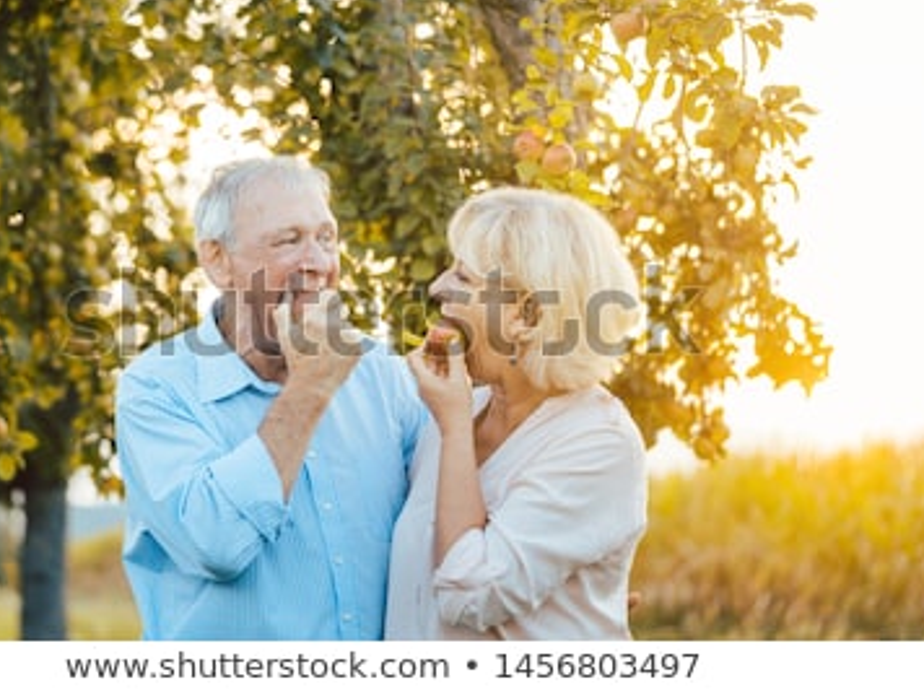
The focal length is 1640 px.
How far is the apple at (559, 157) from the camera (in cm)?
340.8
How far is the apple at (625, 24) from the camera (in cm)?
329.1
